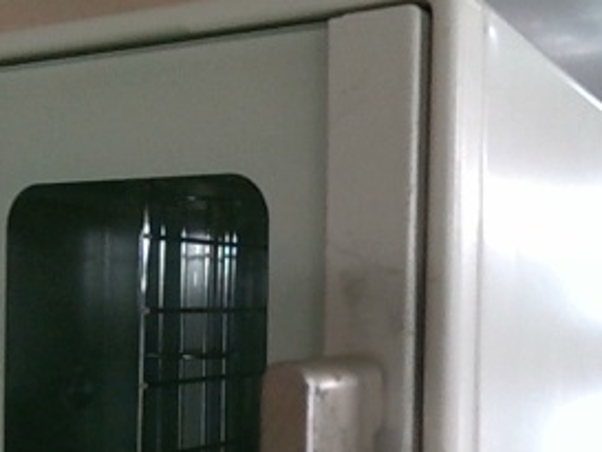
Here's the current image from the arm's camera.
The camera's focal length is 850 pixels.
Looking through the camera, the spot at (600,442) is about 0.265 m away.
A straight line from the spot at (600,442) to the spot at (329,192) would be 0.143 m long.
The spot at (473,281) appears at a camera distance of 0.177 m.
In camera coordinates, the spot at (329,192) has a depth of 0.188 m.
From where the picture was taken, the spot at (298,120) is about 0.195 m away.
